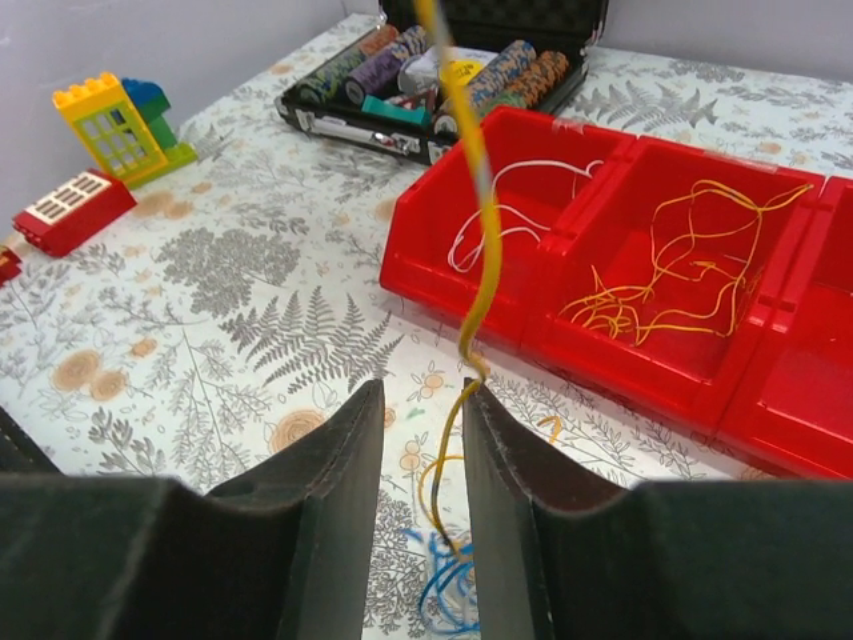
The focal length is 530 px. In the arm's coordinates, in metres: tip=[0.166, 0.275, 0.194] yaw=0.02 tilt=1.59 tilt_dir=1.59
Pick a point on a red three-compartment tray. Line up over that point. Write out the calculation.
Red three-compartment tray: pixel (780, 419)
Going straight down, the gripper lands at: (478, 575)
Error right in the image ≈ 0.162 m
Error up in the image ≈ 0.056 m
Image right, in the arm's axes = (cos(yaw), sin(yaw)) = (cos(0.02), sin(0.02)) = (1.000, 0.020)
Image up, in the arm's axes = (-sin(yaw), cos(yaw)) = (-0.020, 1.000)
Move = error right * image right + error up * image up = 0.162 * (1.000, 0.020) + 0.056 * (-0.020, 1.000) = (0.161, 0.059) m
New position = tip + move = (0.166, 0.275) + (0.161, 0.059) = (0.327, 0.334) m
Length of the move = sqrt(0.161^2 + 0.059^2) = 0.171 m
Lined up before the move (within 0.02 m)? 0.171 >= 0.02, so no
